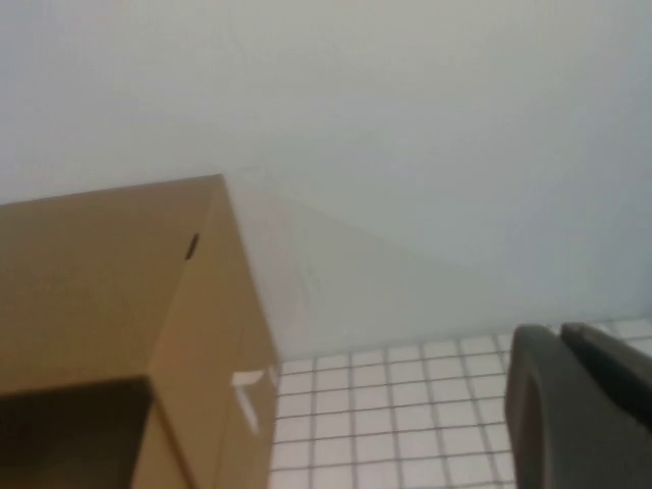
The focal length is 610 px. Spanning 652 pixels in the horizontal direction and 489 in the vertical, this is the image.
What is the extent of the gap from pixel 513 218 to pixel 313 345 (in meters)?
0.30

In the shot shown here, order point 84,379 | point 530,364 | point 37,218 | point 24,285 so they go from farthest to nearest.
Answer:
point 37,218, point 24,285, point 84,379, point 530,364

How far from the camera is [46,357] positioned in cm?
43.3

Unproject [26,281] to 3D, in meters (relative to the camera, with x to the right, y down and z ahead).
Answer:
(-0.250, 0.026, 0.534)

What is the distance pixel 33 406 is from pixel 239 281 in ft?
0.87

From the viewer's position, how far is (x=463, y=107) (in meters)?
0.61

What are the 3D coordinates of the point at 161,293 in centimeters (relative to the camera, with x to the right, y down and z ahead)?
(-12.1, 3.3, 47.7)

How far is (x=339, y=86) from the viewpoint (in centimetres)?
60.0

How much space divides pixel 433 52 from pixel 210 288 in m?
0.30

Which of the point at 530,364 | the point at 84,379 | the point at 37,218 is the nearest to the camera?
the point at 530,364

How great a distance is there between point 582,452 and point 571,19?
0.58 meters

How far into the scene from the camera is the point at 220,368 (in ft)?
1.77

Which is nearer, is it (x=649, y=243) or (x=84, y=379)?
(x=84, y=379)

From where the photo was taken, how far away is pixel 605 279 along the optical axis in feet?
2.37

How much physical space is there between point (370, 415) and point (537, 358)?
0.64m

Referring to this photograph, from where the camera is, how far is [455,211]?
67.7cm

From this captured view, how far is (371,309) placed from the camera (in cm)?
75.9

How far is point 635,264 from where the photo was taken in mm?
711

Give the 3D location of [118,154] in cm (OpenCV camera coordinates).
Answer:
(-20.9, -10.2, 64.9)

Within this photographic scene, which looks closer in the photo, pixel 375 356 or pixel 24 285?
pixel 24 285

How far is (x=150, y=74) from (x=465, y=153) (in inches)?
12.76

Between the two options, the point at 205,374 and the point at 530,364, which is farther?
the point at 205,374

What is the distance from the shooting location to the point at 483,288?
2.413 ft
